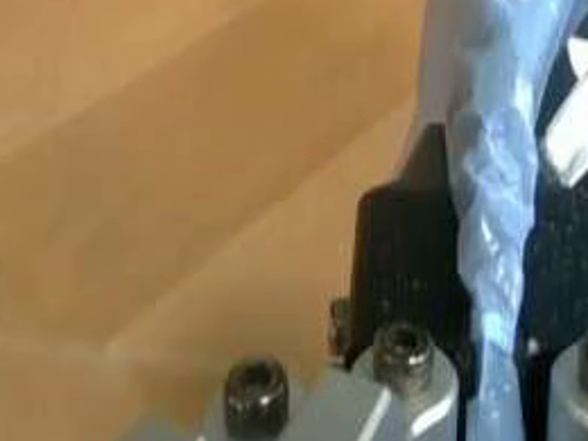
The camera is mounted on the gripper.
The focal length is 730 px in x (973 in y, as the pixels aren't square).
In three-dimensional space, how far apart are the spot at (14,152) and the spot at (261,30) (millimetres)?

I'd say 199 millimetres.

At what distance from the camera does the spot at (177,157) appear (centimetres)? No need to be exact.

56 centimetres or so.

